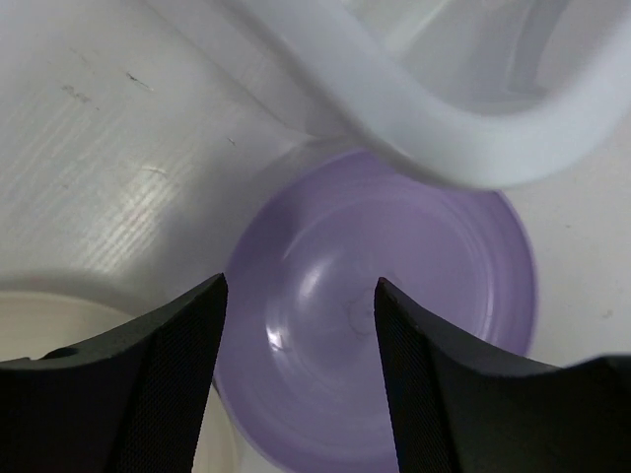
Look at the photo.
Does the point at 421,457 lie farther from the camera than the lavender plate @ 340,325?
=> No.
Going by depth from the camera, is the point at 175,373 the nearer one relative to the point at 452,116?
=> No.
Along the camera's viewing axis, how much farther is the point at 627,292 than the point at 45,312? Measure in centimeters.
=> About 11.9 cm.
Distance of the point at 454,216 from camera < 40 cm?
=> Yes.
